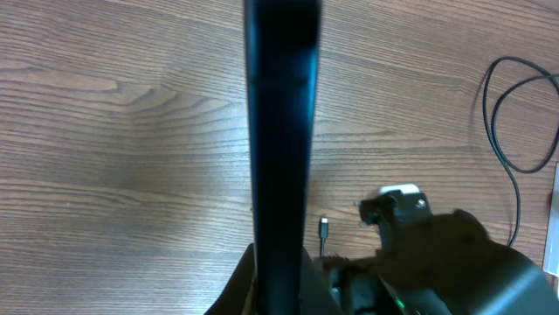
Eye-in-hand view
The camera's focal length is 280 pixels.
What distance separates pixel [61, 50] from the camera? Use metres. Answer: I'd say 0.310 m.
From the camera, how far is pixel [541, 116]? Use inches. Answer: The camera is 19.5 in from pixel [541, 116].
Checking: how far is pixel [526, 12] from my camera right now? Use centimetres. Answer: Somewhere near 47.2 cm.
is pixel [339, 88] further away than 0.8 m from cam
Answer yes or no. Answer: No
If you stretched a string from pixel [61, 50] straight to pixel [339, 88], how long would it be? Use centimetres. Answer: Around 33.5 cm.
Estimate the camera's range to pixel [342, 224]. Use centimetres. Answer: Roughly 40.8 cm.
